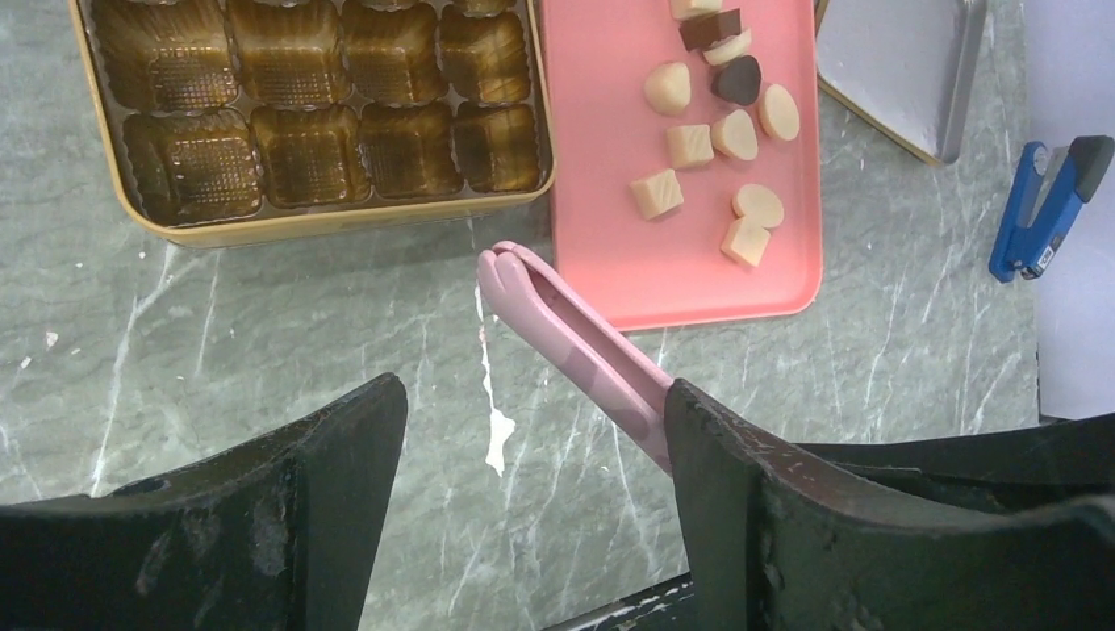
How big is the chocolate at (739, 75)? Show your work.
Actual size ≈ 3.1 cm
Edge pixels: (731, 102), (746, 55)
Size in the image = sqrt((746 - 731)^2 + (102 - 55)^2) = 49 px
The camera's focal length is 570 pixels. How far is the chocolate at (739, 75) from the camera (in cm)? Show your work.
Depth = focal length * actual size / size in the image = 570 * 3.1 / 49 = 36.1 cm
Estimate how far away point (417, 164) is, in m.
0.295
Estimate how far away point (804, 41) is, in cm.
41.7
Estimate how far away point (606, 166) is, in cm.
35.4
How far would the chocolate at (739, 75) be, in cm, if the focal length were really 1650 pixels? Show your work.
Depth = focal length * actual size / size in the image = 1650 * 3.1 / 49 = 104.4 cm
